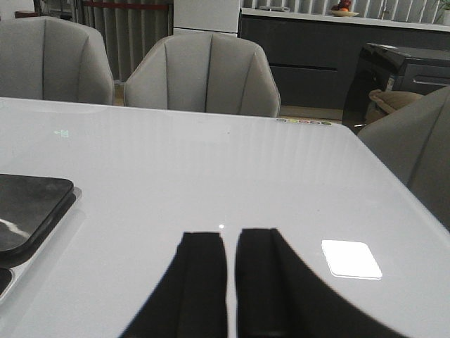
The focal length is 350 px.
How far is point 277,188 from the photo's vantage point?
54.4 cm

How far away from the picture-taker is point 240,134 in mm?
747

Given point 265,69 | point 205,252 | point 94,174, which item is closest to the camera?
point 205,252

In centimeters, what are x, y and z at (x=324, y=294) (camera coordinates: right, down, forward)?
(2.5, 3.3, 8.6)

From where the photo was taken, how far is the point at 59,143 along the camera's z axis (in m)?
0.636

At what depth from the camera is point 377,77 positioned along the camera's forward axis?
5.838 ft

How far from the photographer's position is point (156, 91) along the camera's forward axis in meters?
1.093

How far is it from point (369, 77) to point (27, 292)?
6.274 feet

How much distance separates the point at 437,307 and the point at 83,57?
42.26 inches

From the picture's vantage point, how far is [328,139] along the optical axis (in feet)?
2.490

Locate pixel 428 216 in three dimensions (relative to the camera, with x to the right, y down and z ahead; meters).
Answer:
(0.295, 0.080, 0.502)

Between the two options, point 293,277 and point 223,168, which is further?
point 223,168

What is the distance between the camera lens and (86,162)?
1.882 ft

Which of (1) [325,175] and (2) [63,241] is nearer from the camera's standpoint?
(2) [63,241]

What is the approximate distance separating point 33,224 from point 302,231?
31.1cm

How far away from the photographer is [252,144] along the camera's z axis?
0.703m

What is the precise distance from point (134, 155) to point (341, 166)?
0.374 metres

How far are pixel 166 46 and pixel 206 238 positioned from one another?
106.3cm

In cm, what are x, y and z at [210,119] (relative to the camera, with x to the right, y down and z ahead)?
(-3.0, -9.9, 82.4)

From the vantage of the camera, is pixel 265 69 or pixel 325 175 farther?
pixel 265 69

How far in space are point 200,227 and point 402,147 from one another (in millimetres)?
537

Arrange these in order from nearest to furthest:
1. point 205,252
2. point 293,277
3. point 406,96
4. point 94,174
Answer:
point 293,277
point 205,252
point 94,174
point 406,96

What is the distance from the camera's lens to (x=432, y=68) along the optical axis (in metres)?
1.581
